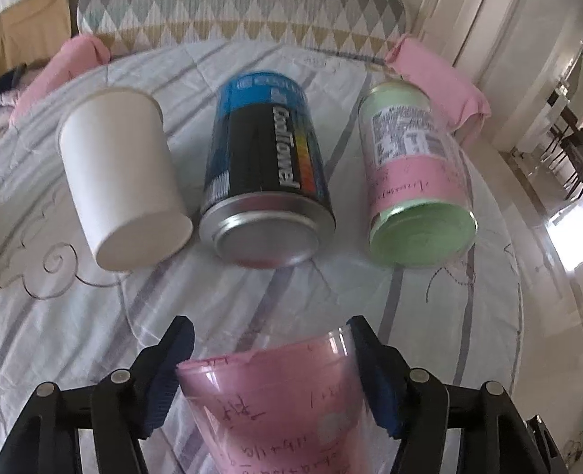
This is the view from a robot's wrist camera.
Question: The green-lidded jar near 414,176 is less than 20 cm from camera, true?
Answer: yes

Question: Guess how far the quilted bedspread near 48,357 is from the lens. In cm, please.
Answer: It's 9.4 cm away.

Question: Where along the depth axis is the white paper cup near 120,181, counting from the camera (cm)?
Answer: Roughly 10.1 cm from the viewpoint.

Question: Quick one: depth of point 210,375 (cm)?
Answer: 6.8 cm from the camera.

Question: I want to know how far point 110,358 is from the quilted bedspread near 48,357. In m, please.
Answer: I'd say 0.042 m.

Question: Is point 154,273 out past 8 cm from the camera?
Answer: yes

